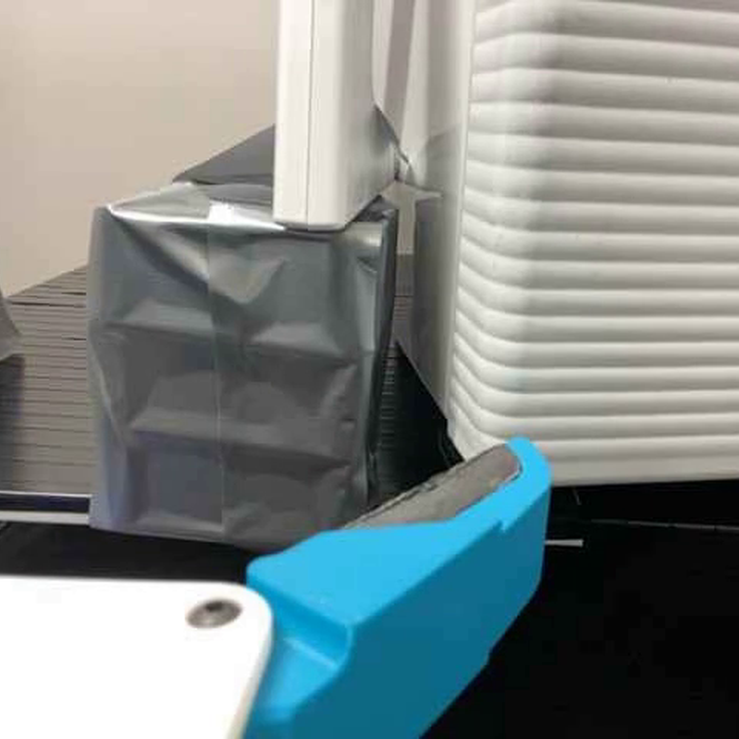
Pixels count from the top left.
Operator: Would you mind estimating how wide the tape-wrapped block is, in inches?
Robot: 3.5
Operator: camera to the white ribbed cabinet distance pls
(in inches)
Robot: 7.1
